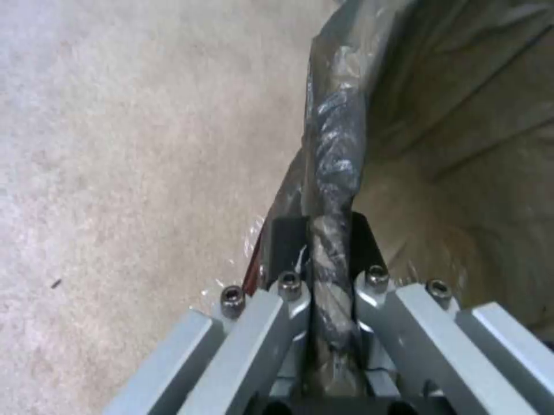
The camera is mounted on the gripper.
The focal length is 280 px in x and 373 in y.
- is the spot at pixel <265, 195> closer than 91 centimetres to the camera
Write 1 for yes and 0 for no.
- 1
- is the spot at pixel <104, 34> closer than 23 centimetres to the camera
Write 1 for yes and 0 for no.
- 0
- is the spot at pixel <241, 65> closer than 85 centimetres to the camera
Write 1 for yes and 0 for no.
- 1
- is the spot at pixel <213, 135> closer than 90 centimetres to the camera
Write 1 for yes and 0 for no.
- 1
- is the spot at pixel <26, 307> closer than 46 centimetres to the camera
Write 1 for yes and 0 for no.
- 1
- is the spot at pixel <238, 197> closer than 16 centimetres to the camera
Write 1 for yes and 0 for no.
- 0
